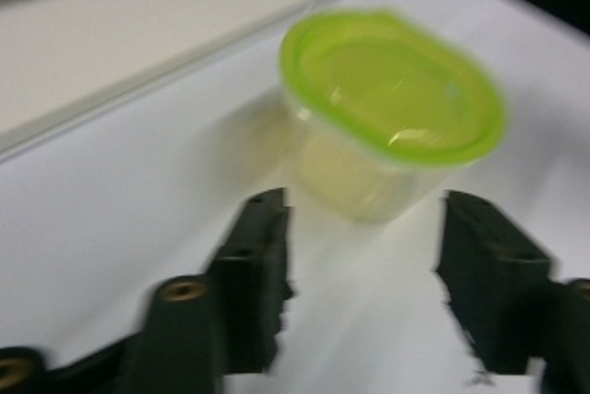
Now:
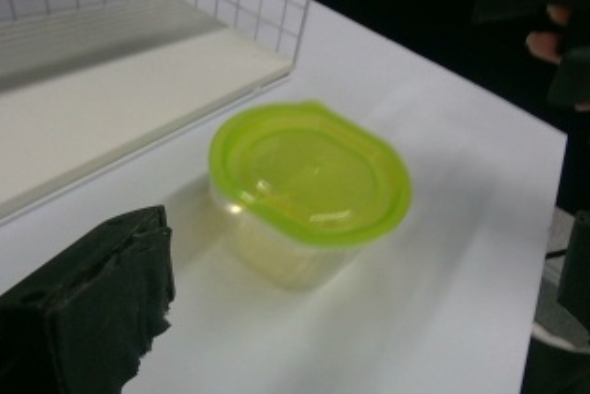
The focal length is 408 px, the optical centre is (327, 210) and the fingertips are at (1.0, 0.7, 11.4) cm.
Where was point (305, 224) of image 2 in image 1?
[393, 140]
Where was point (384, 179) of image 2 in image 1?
[471, 99]
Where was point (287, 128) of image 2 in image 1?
[361, 38]
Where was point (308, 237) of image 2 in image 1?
[397, 153]
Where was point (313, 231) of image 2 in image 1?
[401, 149]
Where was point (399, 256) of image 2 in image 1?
[476, 187]
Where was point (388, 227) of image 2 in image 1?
[482, 151]
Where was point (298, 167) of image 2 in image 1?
[376, 81]
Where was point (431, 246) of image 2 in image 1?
[505, 182]
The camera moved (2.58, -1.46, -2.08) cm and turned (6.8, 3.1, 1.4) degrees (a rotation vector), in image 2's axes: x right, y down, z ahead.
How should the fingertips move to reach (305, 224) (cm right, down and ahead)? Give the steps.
Same point in image 1: (393, 140)
Lens distortion: small
With the camera's turn undone = (393, 140) rotated by (-6.8, -3.1, -1.4) degrees = (369, 188)
Parallax in x = 369 - 305 = 64 px
Pixels from centre = 369 - 327 = 42 px
Depth = (focal length * move right - pixels from centre * move ahead) / parallax = (408 * 2.58 - 42 * (-2.08)) / 64 = (1052.64 - (-87.36)) / 64 = 1140 / 64 = 17.8 cm
Right of the camera = (x - centre x) * depth / focal length = (305 - 327) * 17.8 / 408 = -1.0 cm
Down from the camera = (y - centre y) * depth / focal length = (224 - 210) * 17.8 / 408 = 0.6 cm
From the fingertips = (right, down, depth) - fingertips = (-1.0, 0.6, 17.8) - (1.0, 0.7, 11.4) = (-2.0, -0.1, 6.4) cm
Would the fingertips close on that exact spot? no
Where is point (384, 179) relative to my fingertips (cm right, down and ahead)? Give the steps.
Same point in image 1: (471, 99)
Lens distortion: small
With the camera's turn undone = (471, 99) rotated by (-6.8, -3.1, -1.4) degrees = (441, 148)
Parallax in x = 441 - 384 = 57 px
Pixels from centre = 441 - 327 = 114 px
Depth = (focal length * move right - pixels from centre * move ahead) / parallax = (408 * 2.58 - 114 * (-2.08)) / 57 = (1052.64 - (-237.12)) / 57 = 1289.76 / 57 = 22.6 cm
Right of the camera = (x - centre x) * depth / focal length = (384 - 327) * 22.6 / 408 = 3.2 cm
Down from the camera = (y - centre y) * depth / focal length = (179 - 210) * 22.6 / 408 = -1.7 cm
From the fingertips = (right, down, depth) - fingertips = (3.2, -1.7, 22.6) - (1.0, 0.7, 11.4) = (2.2, -2.4, 11.2) cm
Would the fingertips close on that exact spot? no
